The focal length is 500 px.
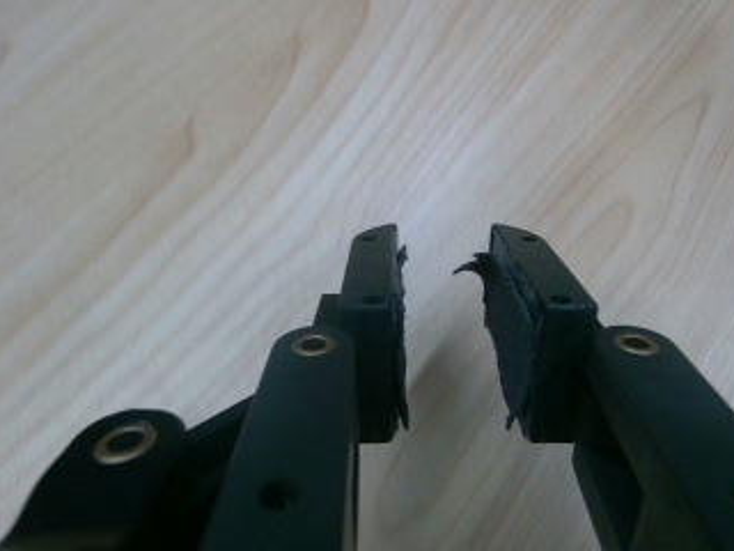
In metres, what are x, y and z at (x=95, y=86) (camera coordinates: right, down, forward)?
(-0.100, -0.070, 0.191)

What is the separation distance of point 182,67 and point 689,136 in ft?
0.575

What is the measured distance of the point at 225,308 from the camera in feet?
0.465

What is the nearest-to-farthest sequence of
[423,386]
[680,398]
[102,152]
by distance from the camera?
[680,398], [423,386], [102,152]

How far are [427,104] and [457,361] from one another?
0.286 feet

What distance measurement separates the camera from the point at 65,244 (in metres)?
0.160

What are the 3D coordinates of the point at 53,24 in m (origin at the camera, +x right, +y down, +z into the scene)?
(-0.127, -0.102, 0.213)

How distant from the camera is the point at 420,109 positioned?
0.163 m

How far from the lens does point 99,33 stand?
0.676ft

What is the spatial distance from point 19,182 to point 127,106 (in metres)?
0.043

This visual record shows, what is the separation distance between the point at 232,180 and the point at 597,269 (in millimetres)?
112

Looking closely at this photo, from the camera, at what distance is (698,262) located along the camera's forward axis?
12.5 centimetres

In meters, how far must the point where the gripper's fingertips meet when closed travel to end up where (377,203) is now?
0.048

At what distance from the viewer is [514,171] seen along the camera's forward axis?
0.146m

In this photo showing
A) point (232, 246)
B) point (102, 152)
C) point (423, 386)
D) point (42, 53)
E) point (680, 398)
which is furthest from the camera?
point (42, 53)

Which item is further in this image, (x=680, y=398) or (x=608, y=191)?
(x=608, y=191)

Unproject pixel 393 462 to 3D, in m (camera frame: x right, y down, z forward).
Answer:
(0.006, 0.044, 0.116)

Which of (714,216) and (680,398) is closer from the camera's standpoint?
(680,398)

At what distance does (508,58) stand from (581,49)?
25 millimetres

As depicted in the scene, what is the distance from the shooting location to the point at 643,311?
12.2cm

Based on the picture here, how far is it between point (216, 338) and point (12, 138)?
0.116 m

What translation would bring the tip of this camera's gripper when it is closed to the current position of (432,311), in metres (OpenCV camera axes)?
(-0.002, 0.007, 0.021)

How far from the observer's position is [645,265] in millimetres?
127

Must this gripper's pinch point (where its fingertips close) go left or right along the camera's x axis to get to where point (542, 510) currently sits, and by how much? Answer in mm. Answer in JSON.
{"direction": "right", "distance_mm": 20}

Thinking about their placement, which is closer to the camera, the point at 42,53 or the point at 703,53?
the point at 703,53

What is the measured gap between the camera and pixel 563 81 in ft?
0.521

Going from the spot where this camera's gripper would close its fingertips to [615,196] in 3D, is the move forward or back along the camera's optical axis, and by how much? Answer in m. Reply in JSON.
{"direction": "forward", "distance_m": 0.027}
